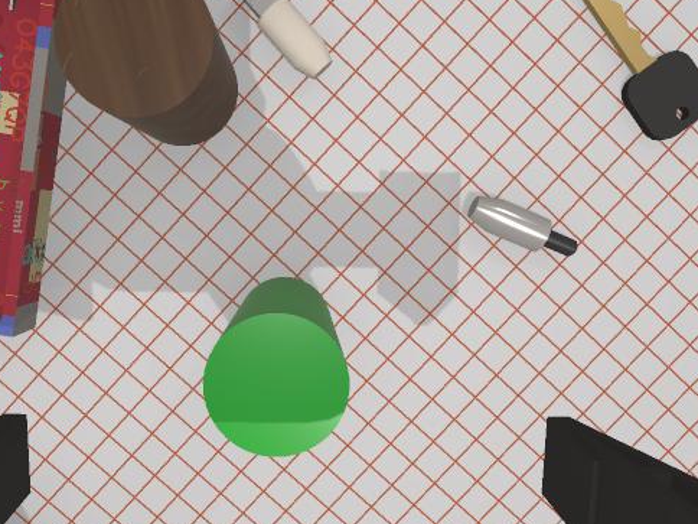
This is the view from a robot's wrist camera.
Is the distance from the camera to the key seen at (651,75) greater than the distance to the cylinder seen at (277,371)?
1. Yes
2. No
1.
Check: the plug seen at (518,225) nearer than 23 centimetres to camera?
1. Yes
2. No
1.
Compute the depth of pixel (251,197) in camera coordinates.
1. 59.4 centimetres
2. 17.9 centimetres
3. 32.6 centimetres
2.
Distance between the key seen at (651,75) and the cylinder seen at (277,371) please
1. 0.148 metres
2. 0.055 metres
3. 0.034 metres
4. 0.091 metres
1.
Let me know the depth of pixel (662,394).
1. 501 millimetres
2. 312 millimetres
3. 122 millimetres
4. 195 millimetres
4.
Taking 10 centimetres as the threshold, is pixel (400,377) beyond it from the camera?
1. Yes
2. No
1.
